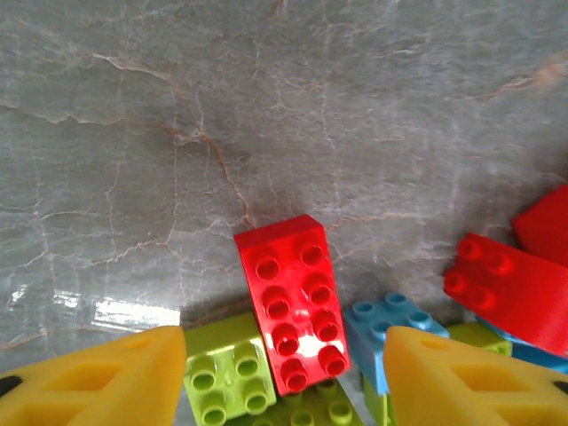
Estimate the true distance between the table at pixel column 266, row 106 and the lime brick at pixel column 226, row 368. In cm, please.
9.8
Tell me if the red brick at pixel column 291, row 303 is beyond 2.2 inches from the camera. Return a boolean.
True
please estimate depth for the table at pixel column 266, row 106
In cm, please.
12.9
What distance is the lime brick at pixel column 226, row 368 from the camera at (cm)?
12.8
